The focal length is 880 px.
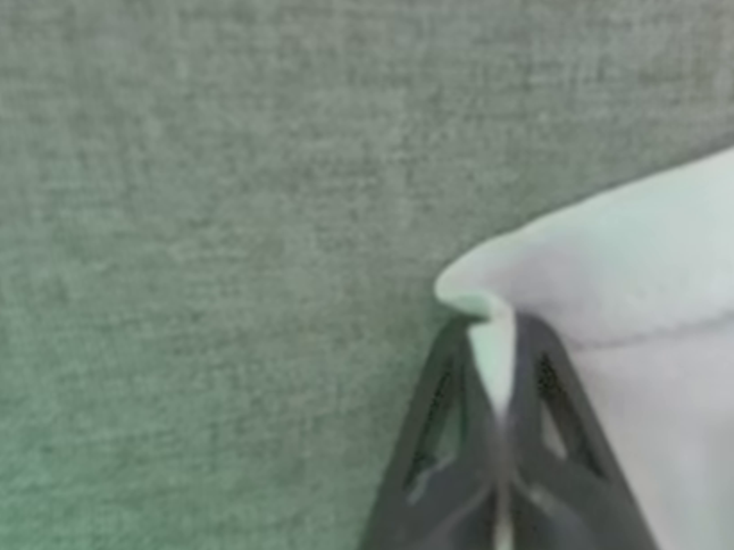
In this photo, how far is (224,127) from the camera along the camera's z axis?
0.314 ft

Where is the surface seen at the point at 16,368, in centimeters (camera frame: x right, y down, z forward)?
(-3.8, 1.0, 10.4)

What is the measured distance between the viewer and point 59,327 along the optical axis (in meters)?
0.10

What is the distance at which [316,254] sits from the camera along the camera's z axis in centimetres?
9.8

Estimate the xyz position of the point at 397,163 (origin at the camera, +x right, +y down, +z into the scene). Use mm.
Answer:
(3, -12, 95)

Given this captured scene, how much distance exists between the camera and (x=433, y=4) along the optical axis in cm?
9.1

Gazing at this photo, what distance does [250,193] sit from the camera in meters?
0.10

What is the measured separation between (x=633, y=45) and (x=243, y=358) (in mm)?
55

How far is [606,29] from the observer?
8.9 cm

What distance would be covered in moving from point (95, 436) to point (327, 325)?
1.15 inches

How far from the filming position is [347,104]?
94mm

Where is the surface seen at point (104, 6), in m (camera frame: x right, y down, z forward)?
(-0.027, -0.028, 0.094)

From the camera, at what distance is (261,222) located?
9.8 cm

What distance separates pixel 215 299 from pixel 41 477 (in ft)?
0.10

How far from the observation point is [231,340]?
0.332 ft
